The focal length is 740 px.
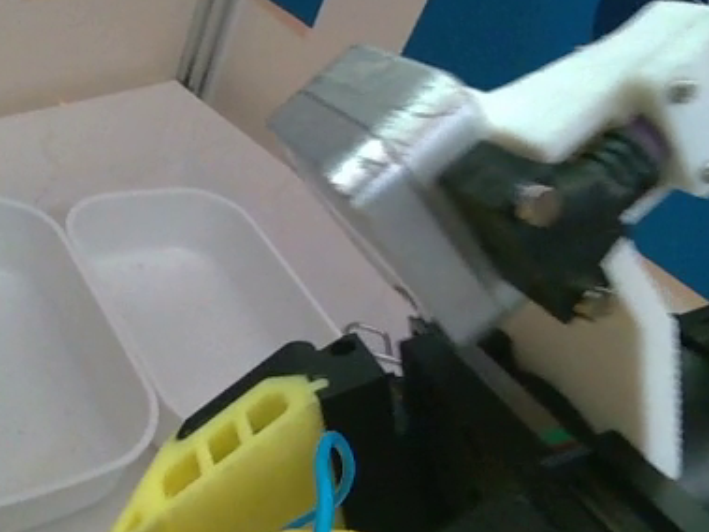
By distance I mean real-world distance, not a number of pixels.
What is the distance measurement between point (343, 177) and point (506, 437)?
0.061m

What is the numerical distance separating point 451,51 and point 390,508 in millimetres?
680

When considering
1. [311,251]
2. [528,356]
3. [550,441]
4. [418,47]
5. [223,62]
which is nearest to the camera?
[550,441]

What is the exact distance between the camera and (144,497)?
157 millimetres

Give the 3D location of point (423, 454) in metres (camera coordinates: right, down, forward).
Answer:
(0.016, 0.043, 0.167)

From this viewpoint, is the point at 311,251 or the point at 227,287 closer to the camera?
the point at 227,287

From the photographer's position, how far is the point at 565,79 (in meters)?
0.117

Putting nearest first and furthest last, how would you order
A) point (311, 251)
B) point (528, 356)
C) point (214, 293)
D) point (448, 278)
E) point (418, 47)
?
point (448, 278) < point (528, 356) < point (214, 293) < point (311, 251) < point (418, 47)

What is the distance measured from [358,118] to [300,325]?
487 mm

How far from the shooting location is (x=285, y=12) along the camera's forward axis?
2.828 feet

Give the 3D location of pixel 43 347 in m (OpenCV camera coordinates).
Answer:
(-0.225, 0.059, 0.517)

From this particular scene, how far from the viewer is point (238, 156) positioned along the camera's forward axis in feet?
2.705

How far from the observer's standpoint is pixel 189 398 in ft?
1.770

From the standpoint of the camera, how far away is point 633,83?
118mm

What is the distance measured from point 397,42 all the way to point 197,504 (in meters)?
0.724

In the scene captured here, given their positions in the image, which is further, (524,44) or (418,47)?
(418,47)

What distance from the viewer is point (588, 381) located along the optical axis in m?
0.143

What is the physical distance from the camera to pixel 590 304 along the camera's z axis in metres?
0.120

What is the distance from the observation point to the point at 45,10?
2.270 feet

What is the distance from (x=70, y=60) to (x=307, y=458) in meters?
0.714

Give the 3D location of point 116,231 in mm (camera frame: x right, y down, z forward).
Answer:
(-197, -29, 601)

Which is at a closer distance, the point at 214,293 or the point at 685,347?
the point at 685,347

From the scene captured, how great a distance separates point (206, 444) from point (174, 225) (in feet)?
1.637
